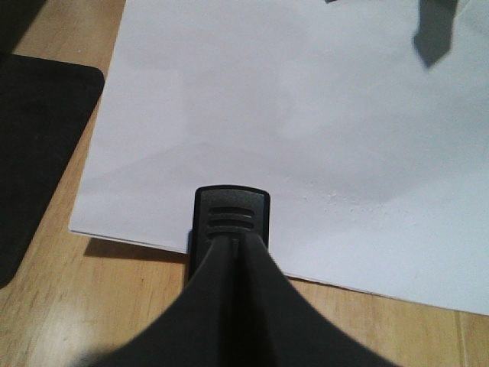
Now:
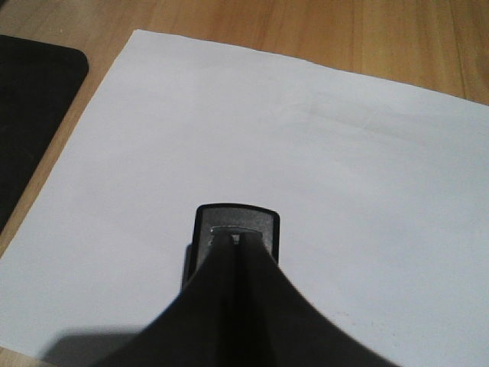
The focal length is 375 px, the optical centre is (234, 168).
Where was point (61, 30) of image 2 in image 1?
[79, 50]
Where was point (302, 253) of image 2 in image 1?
[292, 232]
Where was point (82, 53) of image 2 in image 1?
[99, 70]
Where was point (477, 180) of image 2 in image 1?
[443, 166]
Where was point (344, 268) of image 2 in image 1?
[327, 243]
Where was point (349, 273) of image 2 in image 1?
[332, 247]
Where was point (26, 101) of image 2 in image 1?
[54, 113]
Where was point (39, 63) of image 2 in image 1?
[63, 80]
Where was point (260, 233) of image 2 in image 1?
[251, 207]
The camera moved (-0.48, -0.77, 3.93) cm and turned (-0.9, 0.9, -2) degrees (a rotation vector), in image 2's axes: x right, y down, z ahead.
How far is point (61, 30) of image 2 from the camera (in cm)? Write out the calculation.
Same point in image 1: (79, 50)
Lens distortion: small
Without the rotation = (79, 50) rotated by (0.9, -0.9, 2) degrees = (76, 37)
Parallax in x = 76 − 61 = 15 px
Pixels from centre = 76 − 234 = -158 px
Depth = (focal length × move right − pixels from centre × move ahead) / parallax = (375 × (-0.48) − (-158) × 3.93) / 15 = (-180 − (-620.94)) / 15 = 440.94 / 15 = 29.4 cm
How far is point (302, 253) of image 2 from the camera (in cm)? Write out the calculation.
Same point in image 1: (292, 232)
Lens distortion: small
Without the rotation = (292, 232) rotated by (0.9, -0.9, 2) degrees = (284, 228)
Parallax in y = 228 − 253 = -25 px
Pixels from centre = 228 − 168 = 60 px
Depth = (focal length × move down − pixels from centre × move ahead) / parallax = (375 × (-0.77) − 60 × 3.93) / (-25) = (-288.75 − 235.8) / (-25) = -524.55 / (-25) = 21.0 cm
